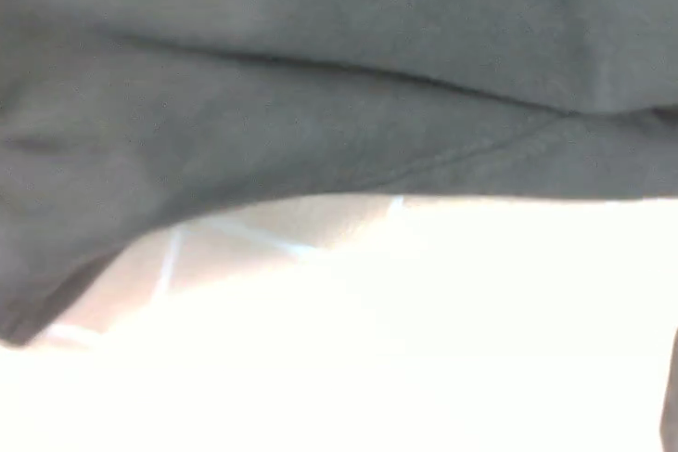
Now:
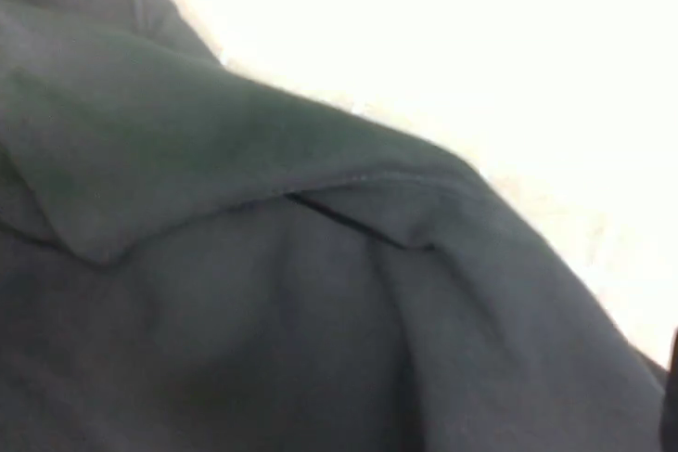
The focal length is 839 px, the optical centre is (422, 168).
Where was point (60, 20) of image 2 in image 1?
out of view
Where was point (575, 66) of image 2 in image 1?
out of view
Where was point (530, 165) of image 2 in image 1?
out of view
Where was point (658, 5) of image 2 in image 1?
out of view
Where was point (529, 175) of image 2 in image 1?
out of view
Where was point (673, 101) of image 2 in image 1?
out of view
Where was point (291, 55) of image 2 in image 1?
out of view
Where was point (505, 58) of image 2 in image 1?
out of view
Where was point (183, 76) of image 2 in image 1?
out of view
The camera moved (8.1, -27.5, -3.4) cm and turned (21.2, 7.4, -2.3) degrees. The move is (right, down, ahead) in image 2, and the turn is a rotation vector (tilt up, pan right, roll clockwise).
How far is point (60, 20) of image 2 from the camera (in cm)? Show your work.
Match in image 1: out of view, so can't triangulate
Depth by eye ≈ 26.7 cm
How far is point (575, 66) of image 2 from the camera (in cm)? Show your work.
Match in image 1: out of view, so can't triangulate
Depth by eye ≈ 28.6 cm
